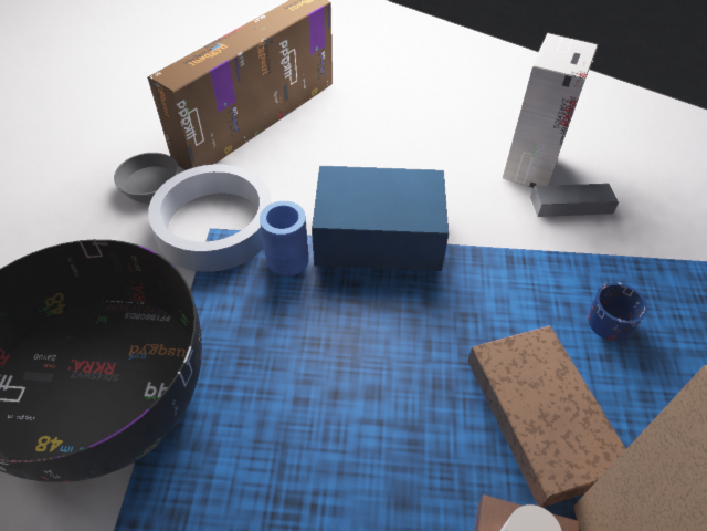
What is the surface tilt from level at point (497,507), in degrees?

0 degrees

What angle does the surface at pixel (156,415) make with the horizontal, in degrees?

88 degrees

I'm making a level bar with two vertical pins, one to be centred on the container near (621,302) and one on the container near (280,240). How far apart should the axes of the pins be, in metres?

0.239 meters

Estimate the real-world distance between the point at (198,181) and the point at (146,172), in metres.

0.060 meters

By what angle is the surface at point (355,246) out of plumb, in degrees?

0 degrees

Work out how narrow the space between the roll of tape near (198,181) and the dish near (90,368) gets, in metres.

0.033 meters

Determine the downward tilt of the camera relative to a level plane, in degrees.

51 degrees

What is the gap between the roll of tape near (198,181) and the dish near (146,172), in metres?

0.005 meters

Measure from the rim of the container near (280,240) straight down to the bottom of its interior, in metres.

0.040 meters

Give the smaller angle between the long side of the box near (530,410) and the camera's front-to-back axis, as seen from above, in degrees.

18 degrees

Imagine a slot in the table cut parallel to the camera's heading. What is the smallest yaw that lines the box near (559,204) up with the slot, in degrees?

86 degrees

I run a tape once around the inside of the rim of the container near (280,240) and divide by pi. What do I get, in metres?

0.023 meters

